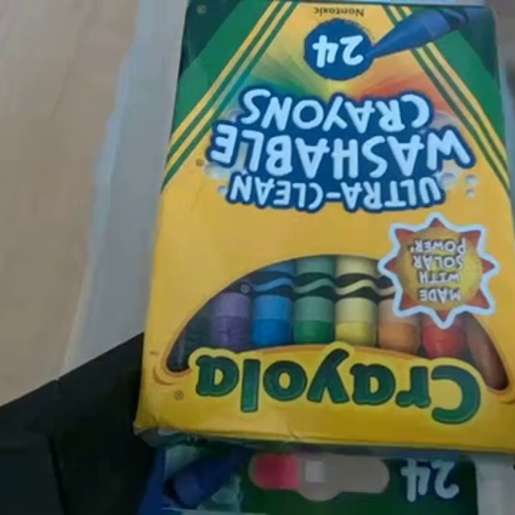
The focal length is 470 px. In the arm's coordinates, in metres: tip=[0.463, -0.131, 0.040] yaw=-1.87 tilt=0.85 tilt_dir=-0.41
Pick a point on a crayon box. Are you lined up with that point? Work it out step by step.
Crayon box: at (335, 326)
Spot straight below the gripper: (322, 339)
Error right in the image ≈ -0.004 m
Error up in the image ≈ -0.008 m, after correcting for the viewing angle (in raw pixels, the point is above the landing spot)
Image right, in the arm's axes = (cos(yaw), sin(yaw)) = (cos(-1.87), sin(-1.87)) = (-0.295, -0.956)
Image up, in the arm's axes = (-sin(yaw), cos(yaw)) = (0.956, -0.295)
Move = error right × image right + error up × image up = -0.004 × (-0.295, -0.956) + (-0.008) × (0.956, -0.295) = (-0.006, 0.006) m
New position = tip + move = (0.463, -0.131) + (-0.006, 0.006) = (0.457, -0.125) m
Distance to move = √((-0.006)² + 0.006²) = 0.008 m
Lined up (within 0.02 m)? 0.008 < 0.02, so yes
